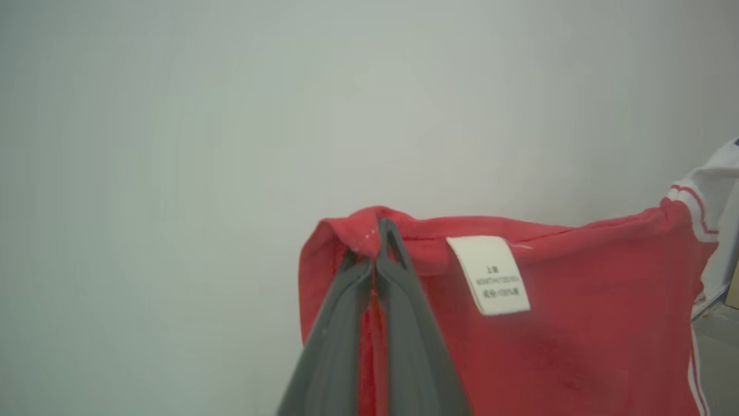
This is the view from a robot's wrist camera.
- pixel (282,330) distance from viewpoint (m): 0.354
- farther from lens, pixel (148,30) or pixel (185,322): pixel (185,322)
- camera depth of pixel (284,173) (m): 0.321
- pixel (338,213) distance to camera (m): 0.356
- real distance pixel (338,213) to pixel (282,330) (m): 0.166
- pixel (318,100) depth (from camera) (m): 0.319
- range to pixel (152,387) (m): 0.305
